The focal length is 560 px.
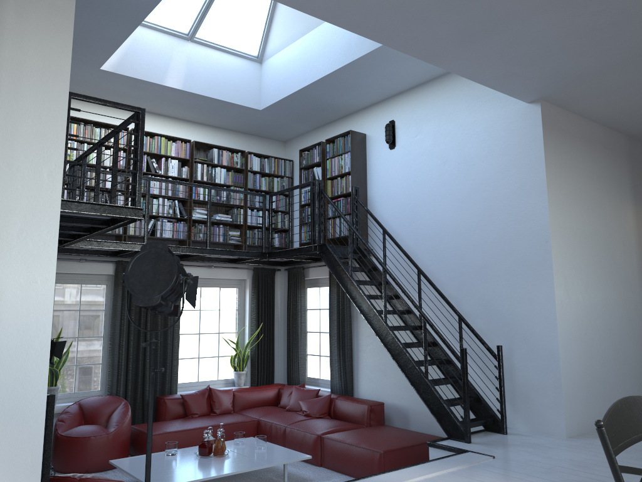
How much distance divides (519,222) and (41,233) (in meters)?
4.60

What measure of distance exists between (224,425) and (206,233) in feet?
7.94

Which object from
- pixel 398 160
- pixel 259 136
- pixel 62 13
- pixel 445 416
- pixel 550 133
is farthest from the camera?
pixel 259 136

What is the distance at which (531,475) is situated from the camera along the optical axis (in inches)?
157

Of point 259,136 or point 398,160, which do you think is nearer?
point 398,160

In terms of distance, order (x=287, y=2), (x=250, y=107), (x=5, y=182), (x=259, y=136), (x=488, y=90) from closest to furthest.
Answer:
(x=5, y=182) < (x=287, y=2) < (x=488, y=90) < (x=250, y=107) < (x=259, y=136)

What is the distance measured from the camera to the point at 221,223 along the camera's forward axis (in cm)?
817

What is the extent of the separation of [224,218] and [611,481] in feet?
19.2

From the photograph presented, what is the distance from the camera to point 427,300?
6.61 meters

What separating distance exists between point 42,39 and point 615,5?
3.73 meters

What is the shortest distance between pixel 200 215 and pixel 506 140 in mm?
4277

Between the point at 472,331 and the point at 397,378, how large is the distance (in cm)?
153

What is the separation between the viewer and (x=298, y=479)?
5.72 metres

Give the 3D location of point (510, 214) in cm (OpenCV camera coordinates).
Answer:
(199, -5, 585)

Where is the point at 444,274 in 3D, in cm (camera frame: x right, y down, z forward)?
(144, 65, 645)

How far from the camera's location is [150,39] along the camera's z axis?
22.9ft

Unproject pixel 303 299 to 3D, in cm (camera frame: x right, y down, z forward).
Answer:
(-27, 122, 842)

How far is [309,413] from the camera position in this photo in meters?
7.03

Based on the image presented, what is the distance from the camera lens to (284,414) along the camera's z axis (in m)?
7.17

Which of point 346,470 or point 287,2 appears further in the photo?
point 346,470

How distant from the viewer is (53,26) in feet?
9.12

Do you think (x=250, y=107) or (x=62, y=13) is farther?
(x=250, y=107)

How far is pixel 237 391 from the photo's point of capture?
7812 millimetres
